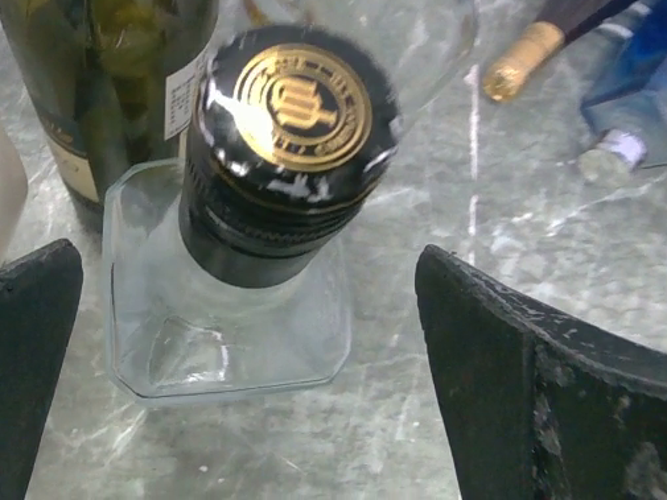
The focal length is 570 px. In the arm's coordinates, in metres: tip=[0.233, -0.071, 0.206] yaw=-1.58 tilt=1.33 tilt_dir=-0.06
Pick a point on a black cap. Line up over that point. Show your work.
Black cap: at (293, 133)
Spot straight below the gripper: (247, 253)
Error right in the picture ≈ -0.008 m (as if seen from straight overhead; perspective puts the point's pixel right of the landing spot)
Error up in the picture ≈ -0.009 m (as if seen from straight overhead; perspective puts the point's pixel above the landing spot)
Picture right, in the arm's axes = (cos(yaw), sin(yaw)) = (cos(-1.58), sin(-1.58)) = (-0.009, -1.000)
Picture up, in the arm's axes = (-sin(yaw), cos(yaw)) = (1.000, -0.009)
Move = error right × picture right + error up × picture up = -0.008 × (-0.009, -1.000) + (-0.009) × (1.000, -0.009) = (-0.009, 0.008) m
Goal = tip + move = (0.233, -0.071) + (-0.009, 0.008) = (0.224, -0.063) m
Distance to move = √((-0.009)² + 0.008²) = 0.012 m
Lined up already (within 0.02 m)? 0.012 < 0.02, so yes
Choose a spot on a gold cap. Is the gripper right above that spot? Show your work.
Gold cap: at (538, 44)
Spot straight below the gripper: (247, 253)
Error right in the picture ≈ 0.229 m
Error up in the picture ≈ 0.217 m
Picture right, in the arm's axes = (cos(yaw), sin(yaw)) = (cos(-1.58), sin(-1.58)) = (-0.009, -1.000)
Picture up, in the arm's axes = (-sin(yaw), cos(yaw)) = (1.000, -0.009)
Move = error right × picture right + error up × picture up = 0.229 × (-0.009, -1.000) + 0.217 × (1.000, -0.009) = (0.215, -0.231) m
Goal = tip + move = (0.233, -0.071) + (0.215, -0.231) = (0.448, -0.302) m
Distance to move = √(0.215² + (-0.231)²) = 0.316 m
Lined up (within 0.02 m)? 0.316 ≥ 0.02, so no
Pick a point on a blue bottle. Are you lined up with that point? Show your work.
Blue bottle: at (655, 100)
Spot straight below the gripper: (247, 253)
Error right in the picture ≈ 0.279 m
Error up in the picture ≈ 0.157 m
Picture right, in the arm's axes = (cos(yaw), sin(yaw)) = (cos(-1.58), sin(-1.58)) = (-0.009, -1.000)
Picture up, in the arm's axes = (-sin(yaw), cos(yaw)) = (1.000, -0.009)
Move = error right × picture right + error up × picture up = 0.279 × (-0.009, -1.000) + 0.157 × (1.000, -0.009) = (0.154, -0.280) m
Goal = tip + move = (0.233, -0.071) + (0.154, -0.280) = (0.387, -0.351) m
Distance to move = √(0.154² + (-0.280)²) = 0.320 m
Lined up (within 0.02 m)? 0.320 ≥ 0.02, so no
